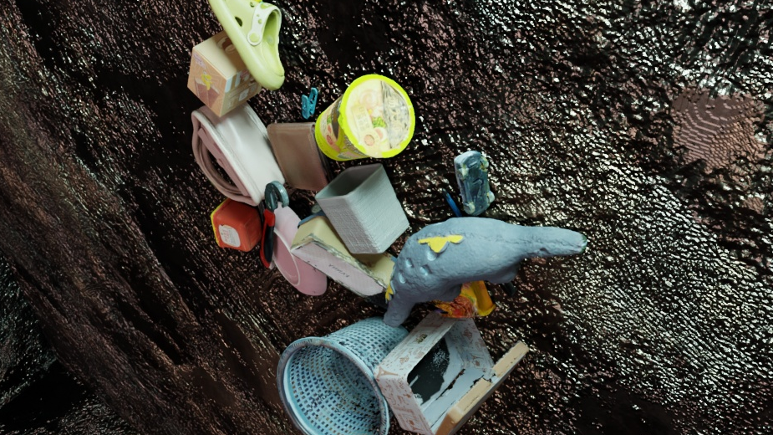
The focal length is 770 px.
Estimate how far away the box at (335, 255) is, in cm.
125.7
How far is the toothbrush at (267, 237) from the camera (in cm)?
151.1
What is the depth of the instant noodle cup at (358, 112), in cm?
106.7
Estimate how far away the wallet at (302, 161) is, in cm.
126.1
